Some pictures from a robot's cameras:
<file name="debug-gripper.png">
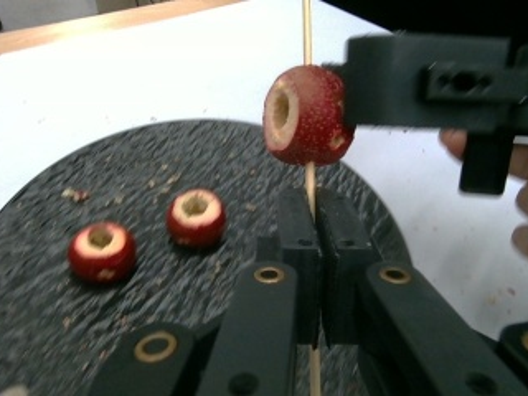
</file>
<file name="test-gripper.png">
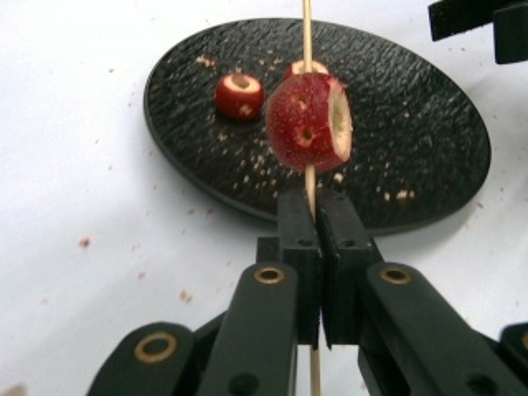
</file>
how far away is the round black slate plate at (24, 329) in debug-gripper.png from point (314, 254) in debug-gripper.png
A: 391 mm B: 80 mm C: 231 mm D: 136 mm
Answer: D
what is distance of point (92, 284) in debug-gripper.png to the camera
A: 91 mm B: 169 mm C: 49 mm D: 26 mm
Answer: B
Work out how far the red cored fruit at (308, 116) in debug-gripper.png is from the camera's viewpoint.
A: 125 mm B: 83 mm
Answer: B
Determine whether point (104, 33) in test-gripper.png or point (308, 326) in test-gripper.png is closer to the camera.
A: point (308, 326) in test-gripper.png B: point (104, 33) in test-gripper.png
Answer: A
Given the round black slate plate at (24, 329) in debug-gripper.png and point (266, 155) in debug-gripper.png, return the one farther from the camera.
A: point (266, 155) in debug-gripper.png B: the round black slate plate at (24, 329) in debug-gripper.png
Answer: A
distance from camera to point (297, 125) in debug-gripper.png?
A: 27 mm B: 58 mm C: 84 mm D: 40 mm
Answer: C
